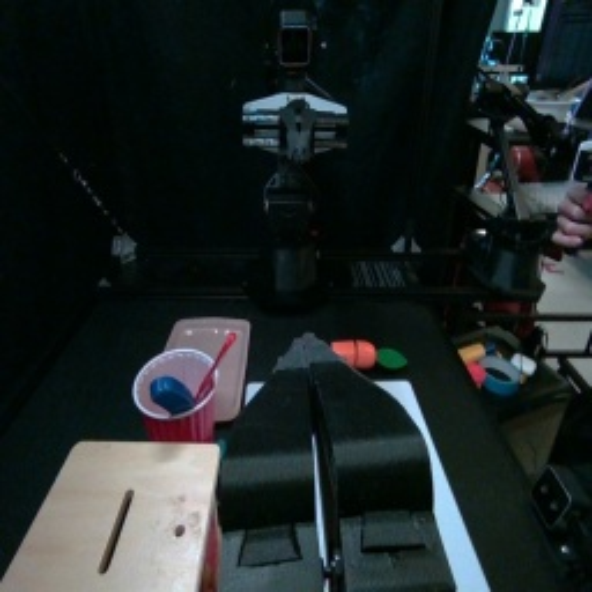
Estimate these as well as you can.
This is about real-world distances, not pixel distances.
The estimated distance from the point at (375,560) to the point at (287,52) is 56.4 cm.
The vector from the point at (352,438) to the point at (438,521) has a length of 2.0 cm.
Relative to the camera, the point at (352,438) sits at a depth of 7.8 cm.
